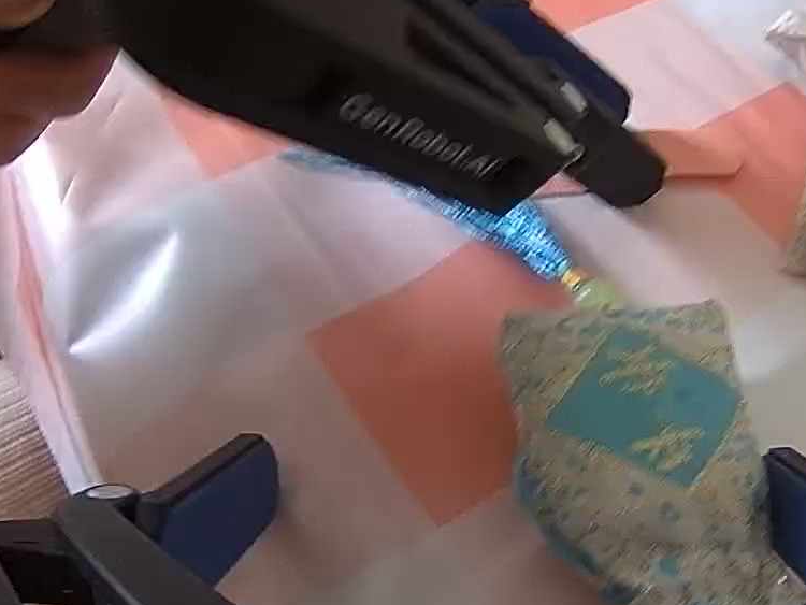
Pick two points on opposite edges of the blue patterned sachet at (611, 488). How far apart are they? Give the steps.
Actual size ≈ 4.3 cm
Opposite edges: (529, 514), (757, 443)
Size in pixels = √((757 - 529)² + (514 - 443)²) = 239 px
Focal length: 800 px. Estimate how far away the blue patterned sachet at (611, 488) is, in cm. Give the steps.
Depth = focal length · actual size / size in pixels = 800 · 4.3 / 239 = 14.4 cm
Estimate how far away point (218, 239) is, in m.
0.19
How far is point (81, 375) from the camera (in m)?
0.17
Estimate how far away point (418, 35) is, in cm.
11.6
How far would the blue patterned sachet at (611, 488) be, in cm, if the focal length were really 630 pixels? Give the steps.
Depth = focal length · actual size / size in pixels = 630 · 4.3 / 239 = 11.3 cm
